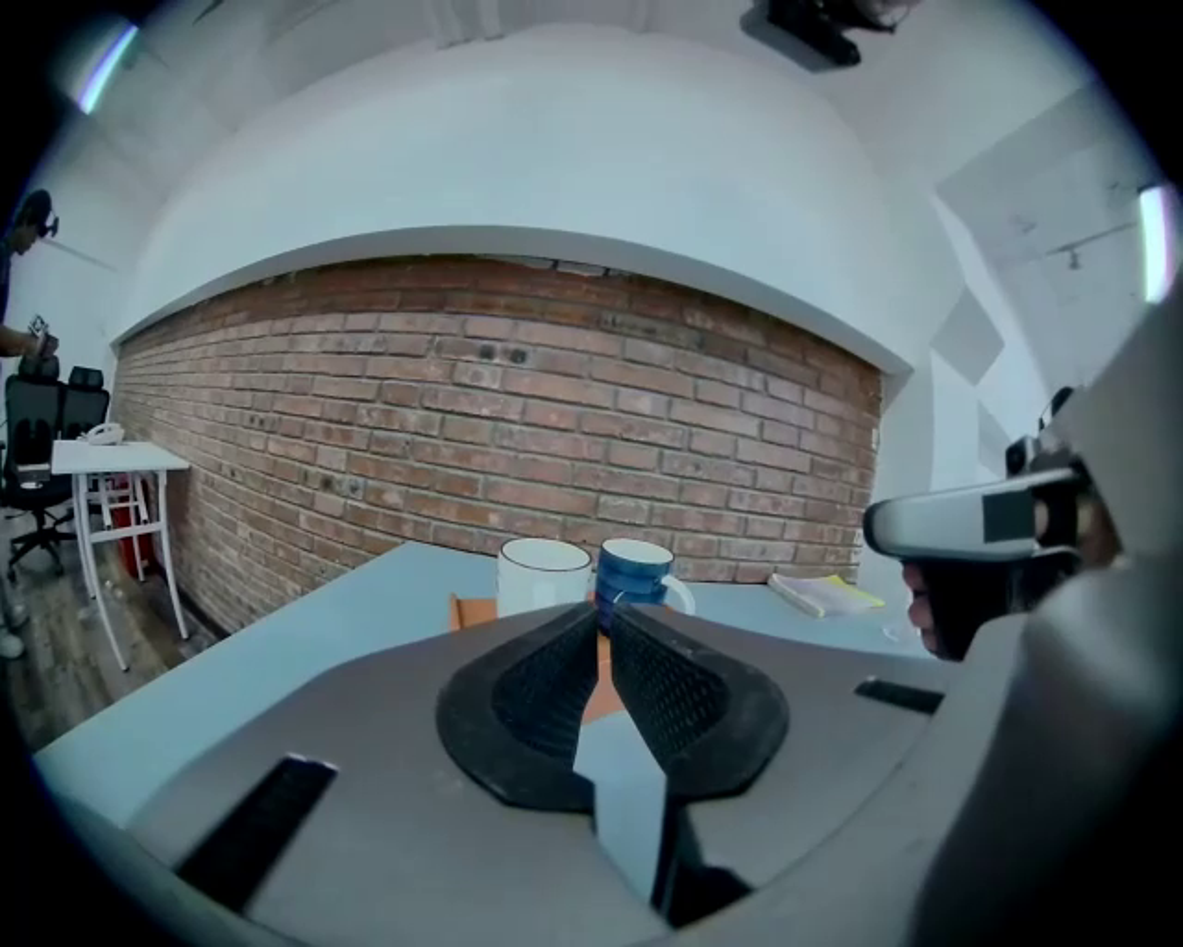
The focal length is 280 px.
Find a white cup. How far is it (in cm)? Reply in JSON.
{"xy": [540, 574], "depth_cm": 19.0}
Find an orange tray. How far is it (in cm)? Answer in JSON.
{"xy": [466, 613], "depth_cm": 25.0}
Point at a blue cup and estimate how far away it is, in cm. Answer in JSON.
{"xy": [634, 570], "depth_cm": 24.0}
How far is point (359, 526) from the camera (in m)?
0.549
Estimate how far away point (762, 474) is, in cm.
61.3
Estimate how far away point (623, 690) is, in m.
0.094
